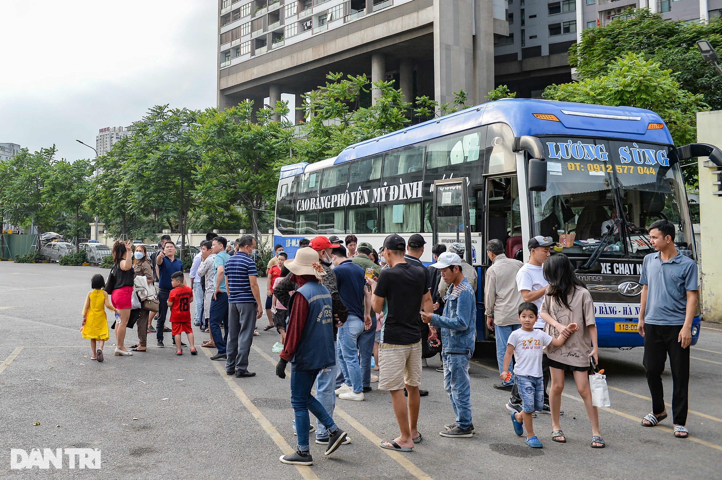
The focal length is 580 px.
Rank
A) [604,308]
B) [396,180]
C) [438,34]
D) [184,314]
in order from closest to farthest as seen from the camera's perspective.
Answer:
1. [604,308]
2. [184,314]
3. [396,180]
4. [438,34]

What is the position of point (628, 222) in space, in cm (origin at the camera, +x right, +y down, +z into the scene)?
(357, -24, 768)

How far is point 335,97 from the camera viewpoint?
28562mm

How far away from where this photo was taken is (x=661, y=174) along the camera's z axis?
8.17 m

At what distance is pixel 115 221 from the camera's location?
1860 inches

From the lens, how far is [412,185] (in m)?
10.5

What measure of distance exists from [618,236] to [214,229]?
39.5 metres

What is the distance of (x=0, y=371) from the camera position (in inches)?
314

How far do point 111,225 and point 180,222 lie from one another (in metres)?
20.7

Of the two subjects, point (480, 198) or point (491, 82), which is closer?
point (480, 198)

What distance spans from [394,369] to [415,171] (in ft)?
20.0

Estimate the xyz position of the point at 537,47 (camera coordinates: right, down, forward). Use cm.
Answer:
(1764, -1917, 5741)

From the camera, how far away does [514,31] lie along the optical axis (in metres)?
57.8

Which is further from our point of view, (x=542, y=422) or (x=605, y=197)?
(x=605, y=197)

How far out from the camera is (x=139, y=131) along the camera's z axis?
33438 millimetres

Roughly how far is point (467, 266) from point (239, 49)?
5550 cm

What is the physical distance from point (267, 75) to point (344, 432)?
51.5 m

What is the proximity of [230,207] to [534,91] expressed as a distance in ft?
126

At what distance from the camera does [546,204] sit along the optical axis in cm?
767

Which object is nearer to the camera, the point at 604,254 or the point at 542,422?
the point at 542,422

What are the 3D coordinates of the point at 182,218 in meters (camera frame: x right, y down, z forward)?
(-10.55, -1.28, 34.03)

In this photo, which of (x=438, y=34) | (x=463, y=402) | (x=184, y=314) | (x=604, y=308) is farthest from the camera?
(x=438, y=34)

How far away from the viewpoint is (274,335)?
11773 millimetres
